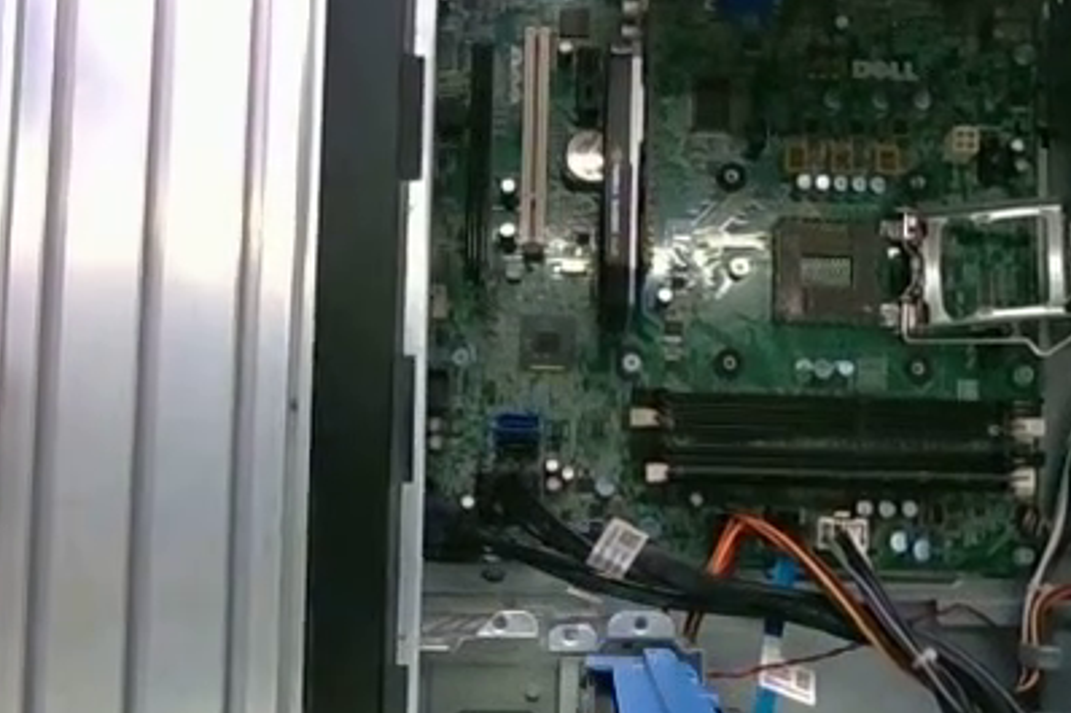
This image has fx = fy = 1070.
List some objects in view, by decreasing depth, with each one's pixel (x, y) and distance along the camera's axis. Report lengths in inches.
black RAM slot: [477, 176], 16.4 in
black RAM slot: [789, 458], 16.1 in
black RAM slot: [752, 472], 16.0 in

